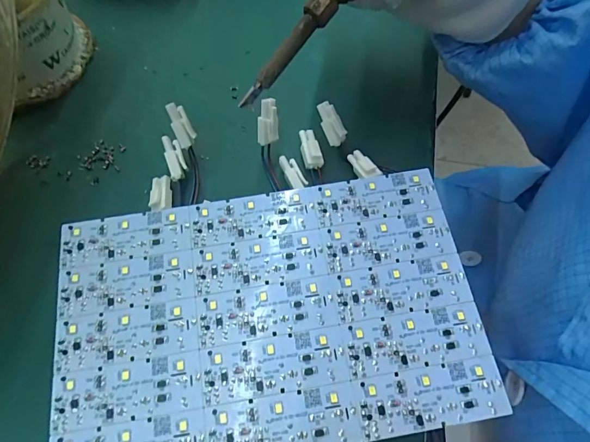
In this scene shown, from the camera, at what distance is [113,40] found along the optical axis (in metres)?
0.289

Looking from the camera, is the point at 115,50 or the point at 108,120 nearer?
the point at 108,120

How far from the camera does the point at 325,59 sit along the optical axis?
27.1 cm

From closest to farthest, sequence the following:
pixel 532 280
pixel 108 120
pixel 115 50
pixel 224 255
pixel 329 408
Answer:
pixel 329 408, pixel 224 255, pixel 532 280, pixel 108 120, pixel 115 50

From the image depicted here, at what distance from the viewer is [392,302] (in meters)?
0.180

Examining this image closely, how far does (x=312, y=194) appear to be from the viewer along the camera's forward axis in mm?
202

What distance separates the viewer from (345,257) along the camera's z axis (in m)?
0.189

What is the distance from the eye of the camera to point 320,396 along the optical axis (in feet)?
0.543

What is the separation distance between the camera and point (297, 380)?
0.168 m

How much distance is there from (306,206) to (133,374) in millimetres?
112

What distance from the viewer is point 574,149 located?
23.1 centimetres

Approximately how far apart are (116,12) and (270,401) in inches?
12.04

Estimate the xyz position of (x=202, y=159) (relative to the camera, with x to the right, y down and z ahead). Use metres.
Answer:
(-0.057, -0.038, 0.239)

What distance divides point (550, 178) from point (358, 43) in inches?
5.94

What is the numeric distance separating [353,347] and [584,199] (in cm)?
14.6

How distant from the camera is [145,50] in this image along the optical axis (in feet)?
0.932

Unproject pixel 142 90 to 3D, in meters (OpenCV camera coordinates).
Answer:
(-0.106, -0.090, 0.267)

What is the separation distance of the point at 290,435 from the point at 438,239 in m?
0.113

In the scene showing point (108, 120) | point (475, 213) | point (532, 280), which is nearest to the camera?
point (532, 280)

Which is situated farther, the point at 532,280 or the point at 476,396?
the point at 532,280

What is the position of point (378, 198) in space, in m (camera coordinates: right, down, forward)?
(0.043, -0.012, 0.200)

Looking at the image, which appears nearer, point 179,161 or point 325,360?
point 325,360

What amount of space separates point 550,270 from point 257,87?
0.590ft
